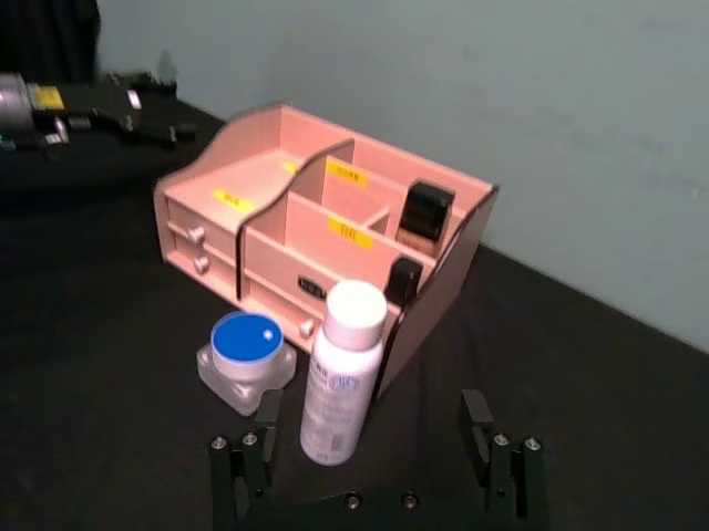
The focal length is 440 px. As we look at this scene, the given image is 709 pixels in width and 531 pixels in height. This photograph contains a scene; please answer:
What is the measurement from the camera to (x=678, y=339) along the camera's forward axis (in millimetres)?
514

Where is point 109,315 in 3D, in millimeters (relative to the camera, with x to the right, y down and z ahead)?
(-223, 46, 398)

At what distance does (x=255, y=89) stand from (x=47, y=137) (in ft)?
1.31

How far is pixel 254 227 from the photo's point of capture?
39.4 centimetres

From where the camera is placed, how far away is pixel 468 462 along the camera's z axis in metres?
0.34

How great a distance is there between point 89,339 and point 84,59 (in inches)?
33.68

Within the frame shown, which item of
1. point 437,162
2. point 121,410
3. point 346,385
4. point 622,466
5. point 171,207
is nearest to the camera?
point 346,385

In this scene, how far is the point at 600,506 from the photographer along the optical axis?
32.1 cm

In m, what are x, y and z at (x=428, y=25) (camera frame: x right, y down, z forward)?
(0.094, -0.295, 0.532)

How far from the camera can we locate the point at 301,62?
0.67 meters

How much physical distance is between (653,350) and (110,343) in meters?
0.54

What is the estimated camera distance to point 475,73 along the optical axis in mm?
523

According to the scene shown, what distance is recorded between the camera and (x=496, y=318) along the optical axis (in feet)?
1.55

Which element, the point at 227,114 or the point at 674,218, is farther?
the point at 227,114

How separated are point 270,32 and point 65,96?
353mm

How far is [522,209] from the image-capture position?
560mm

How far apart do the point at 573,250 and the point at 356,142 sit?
0.30m

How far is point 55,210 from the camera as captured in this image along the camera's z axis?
513 mm

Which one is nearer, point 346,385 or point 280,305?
point 346,385

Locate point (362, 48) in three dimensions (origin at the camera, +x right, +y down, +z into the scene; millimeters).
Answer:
(15, -300, 597)

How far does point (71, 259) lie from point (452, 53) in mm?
492

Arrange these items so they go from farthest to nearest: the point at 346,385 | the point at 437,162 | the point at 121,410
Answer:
the point at 437,162 > the point at 121,410 > the point at 346,385

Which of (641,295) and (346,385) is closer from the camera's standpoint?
(346,385)
